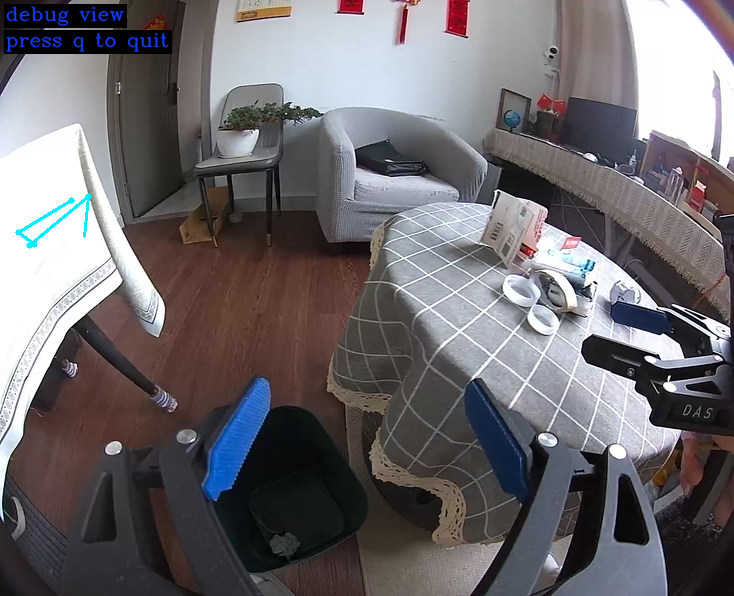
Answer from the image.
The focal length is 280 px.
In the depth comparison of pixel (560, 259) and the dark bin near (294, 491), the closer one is pixel (560, 259).
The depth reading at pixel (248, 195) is 1.59 m.
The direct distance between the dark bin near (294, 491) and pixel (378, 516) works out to 0.20 m.
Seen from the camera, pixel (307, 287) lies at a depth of 1.10 m.
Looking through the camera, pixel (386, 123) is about 1.33 m away.
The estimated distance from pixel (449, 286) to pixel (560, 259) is 0.17 m.
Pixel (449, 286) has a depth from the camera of 0.26 m.
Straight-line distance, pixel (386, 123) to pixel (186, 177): 2.12 m.
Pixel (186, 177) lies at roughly 2.21 m from the camera.
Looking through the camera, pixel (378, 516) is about 0.49 m away.
